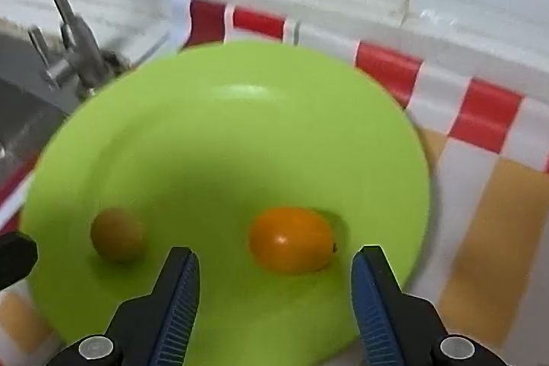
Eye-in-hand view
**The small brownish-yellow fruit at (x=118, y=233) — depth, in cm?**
21.1 centimeters

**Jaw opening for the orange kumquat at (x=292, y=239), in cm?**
3.9 centimeters

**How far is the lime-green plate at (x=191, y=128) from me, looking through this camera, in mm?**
277 millimeters

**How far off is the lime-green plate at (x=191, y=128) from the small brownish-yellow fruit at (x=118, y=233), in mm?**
87 millimeters

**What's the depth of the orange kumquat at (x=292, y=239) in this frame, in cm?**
19.3 centimeters

